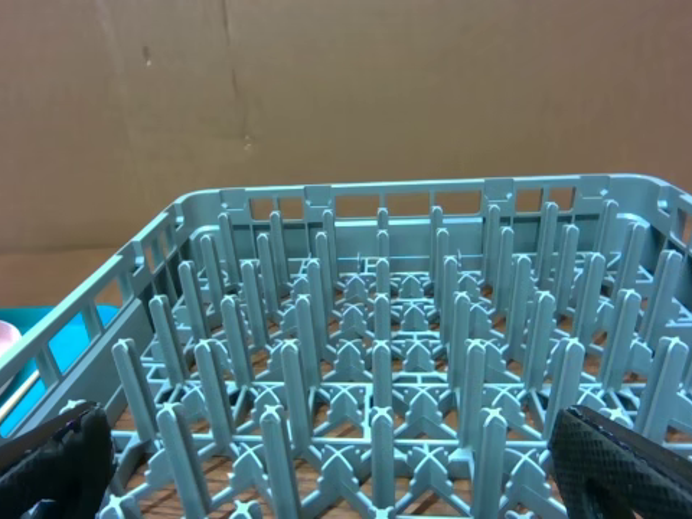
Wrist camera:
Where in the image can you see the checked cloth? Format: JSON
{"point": null}
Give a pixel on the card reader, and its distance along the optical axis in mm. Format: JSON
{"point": null, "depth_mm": null}
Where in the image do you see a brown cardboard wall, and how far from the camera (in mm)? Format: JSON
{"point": [378, 87], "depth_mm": 543}
